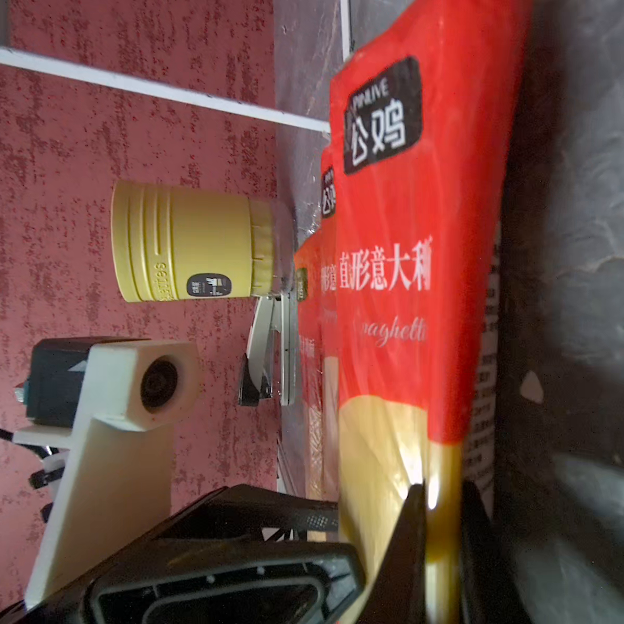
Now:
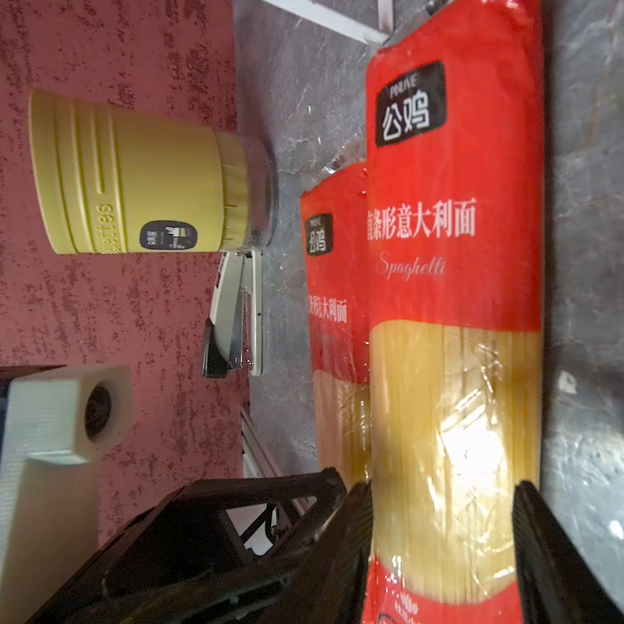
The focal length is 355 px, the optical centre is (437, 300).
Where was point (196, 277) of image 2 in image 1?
[242, 317]
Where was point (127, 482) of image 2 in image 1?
[179, 498]
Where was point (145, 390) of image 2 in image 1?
[197, 415]
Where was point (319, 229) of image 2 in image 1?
[300, 280]
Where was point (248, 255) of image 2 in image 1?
[278, 299]
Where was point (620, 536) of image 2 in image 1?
hidden
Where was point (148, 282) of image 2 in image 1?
[204, 322]
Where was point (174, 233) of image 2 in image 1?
[213, 283]
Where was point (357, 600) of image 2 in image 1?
on the gripper
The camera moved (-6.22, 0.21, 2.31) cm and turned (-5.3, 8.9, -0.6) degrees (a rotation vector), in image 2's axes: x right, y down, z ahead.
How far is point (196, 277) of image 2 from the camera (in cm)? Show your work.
Match in image 1: (242, 317)
Lens distortion: small
With the camera's turn undone = (242, 317) rotated by (5.3, -8.9, 0.6) degrees = (163, 282)
Shift in x = 163 − 196 = -33 px
Pixels from centre = 163 − 437 = -274 px
Depth = (focal length × move right − pixels from centre × move ahead) / shift = (355 × (-6.22) − (-274) × 2.31) / (-33) = (-2208.1 − (-632.94)) / (-33) = -1575.16 / (-33) = 47.7 cm
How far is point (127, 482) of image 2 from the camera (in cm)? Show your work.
Match in image 1: (179, 498)
Lens distortion: small, but non-square pixels can throw off triangulation
Depth ≈ 47.4 cm
